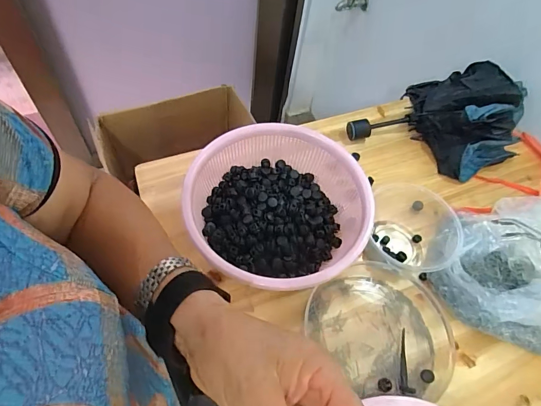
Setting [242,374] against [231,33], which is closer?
[242,374]

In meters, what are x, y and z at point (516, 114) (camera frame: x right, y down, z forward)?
(0.487, -0.177, 0.774)

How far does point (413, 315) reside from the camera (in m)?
0.597

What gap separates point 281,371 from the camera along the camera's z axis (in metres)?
0.216

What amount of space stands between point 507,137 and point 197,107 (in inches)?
36.29

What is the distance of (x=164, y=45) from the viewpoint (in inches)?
44.09

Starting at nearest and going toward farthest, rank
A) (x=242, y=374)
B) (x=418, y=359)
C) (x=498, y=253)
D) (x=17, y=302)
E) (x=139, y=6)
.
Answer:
(x=17, y=302) < (x=242, y=374) < (x=418, y=359) < (x=498, y=253) < (x=139, y=6)

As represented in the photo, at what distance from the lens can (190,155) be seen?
713mm

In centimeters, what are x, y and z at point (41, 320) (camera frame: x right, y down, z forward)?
(-11.5, 5.9, 18.9)

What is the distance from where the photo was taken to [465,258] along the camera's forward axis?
635 millimetres

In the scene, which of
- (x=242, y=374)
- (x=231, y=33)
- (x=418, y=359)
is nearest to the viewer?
(x=242, y=374)

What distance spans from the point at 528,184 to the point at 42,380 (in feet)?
2.716

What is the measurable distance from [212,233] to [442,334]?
1.229 feet

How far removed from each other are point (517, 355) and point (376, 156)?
39.0cm

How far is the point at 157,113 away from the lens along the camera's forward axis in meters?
1.295

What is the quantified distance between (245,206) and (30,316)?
445 mm

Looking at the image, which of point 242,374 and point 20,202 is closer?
point 242,374

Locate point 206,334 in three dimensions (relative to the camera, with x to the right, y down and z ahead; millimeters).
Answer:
(-38, 78, 229)

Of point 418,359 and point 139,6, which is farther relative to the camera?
point 139,6

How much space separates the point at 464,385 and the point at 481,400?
0.081ft

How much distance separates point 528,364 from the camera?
0.578 m

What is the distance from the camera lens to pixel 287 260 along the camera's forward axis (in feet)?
1.911

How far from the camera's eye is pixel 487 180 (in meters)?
0.746
